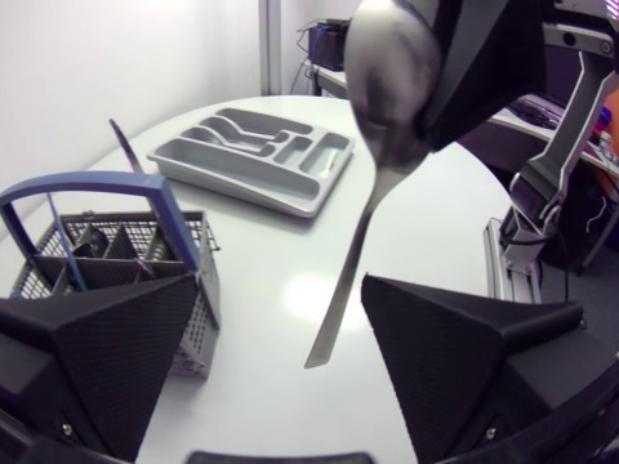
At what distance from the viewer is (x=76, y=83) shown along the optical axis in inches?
18.21

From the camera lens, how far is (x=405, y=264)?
1.361ft

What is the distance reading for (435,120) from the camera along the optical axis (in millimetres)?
71

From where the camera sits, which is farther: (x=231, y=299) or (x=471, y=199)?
(x=471, y=199)

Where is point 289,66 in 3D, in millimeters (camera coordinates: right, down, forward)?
(-93, -909, 1423)

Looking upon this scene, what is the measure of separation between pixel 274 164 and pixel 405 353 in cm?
46.4

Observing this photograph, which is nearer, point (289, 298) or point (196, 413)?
point (196, 413)

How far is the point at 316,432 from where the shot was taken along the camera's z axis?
9.71 inches

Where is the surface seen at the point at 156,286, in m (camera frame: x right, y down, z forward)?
(-0.046, 0.018, 0.080)

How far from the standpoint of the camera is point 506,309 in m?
0.059

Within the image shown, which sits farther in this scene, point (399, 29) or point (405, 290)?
point (405, 290)

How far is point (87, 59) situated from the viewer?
0.458 meters

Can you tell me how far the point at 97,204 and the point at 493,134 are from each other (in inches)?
90.58

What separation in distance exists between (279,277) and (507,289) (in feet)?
1.062

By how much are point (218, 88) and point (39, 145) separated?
0.727 meters

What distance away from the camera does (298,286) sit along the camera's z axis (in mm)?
380

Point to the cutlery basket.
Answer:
(138, 263)

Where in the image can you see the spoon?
(375,193)

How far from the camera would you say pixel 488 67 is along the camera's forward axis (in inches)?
2.70
